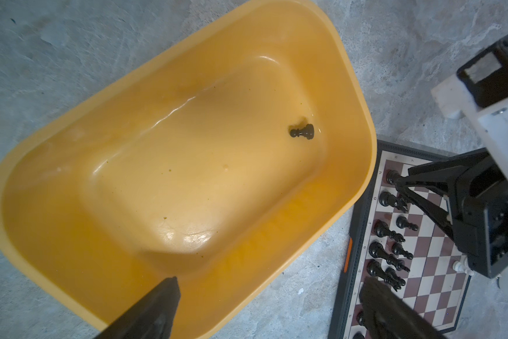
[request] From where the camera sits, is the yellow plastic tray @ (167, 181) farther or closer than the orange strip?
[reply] closer
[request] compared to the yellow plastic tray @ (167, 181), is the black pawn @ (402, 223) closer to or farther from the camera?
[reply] farther
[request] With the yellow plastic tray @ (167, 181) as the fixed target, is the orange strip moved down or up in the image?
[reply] up
